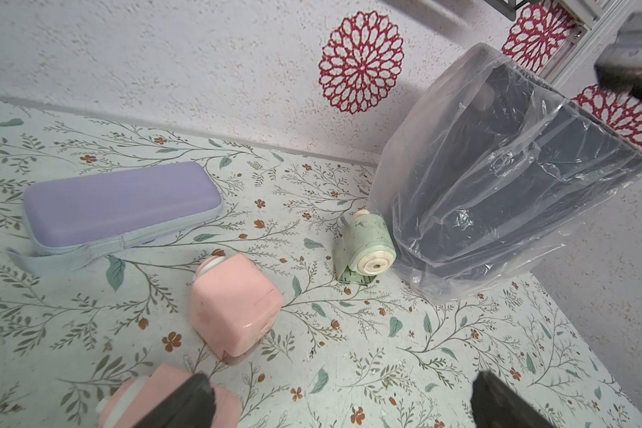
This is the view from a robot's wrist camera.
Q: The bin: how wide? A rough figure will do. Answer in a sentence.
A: It measures about 24 centimetres.
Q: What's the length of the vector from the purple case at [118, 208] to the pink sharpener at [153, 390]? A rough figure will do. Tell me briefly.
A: Close to 19 centimetres.
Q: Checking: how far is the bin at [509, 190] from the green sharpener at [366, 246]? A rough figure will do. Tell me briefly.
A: Approximately 17 centimetres.
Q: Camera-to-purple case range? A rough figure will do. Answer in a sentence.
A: I'd estimate 27 centimetres.
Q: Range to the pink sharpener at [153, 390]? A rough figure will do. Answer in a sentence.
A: I'd estimate 17 centimetres.
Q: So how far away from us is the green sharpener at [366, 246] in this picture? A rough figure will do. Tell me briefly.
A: Looks like 34 centimetres.
